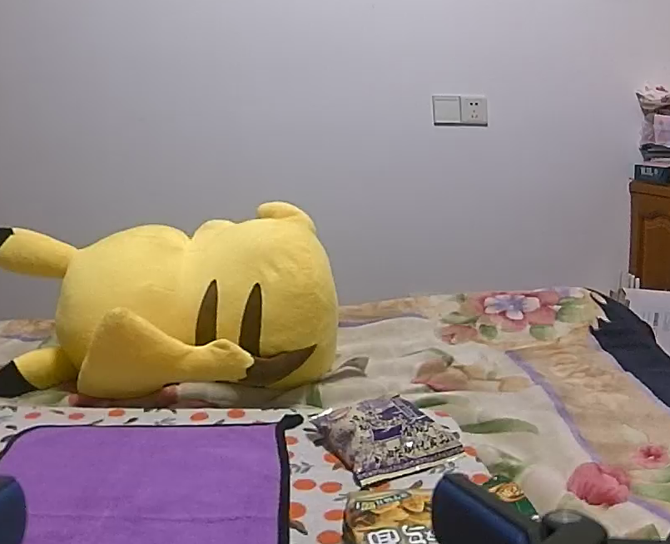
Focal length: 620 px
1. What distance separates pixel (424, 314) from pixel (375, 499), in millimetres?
689 mm
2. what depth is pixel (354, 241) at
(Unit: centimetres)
186.5 cm
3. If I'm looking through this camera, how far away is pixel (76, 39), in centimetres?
170.2 cm
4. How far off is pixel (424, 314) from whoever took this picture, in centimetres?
109.1 cm
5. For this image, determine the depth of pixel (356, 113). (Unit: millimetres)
1801 mm
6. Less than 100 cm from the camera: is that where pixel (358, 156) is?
nope
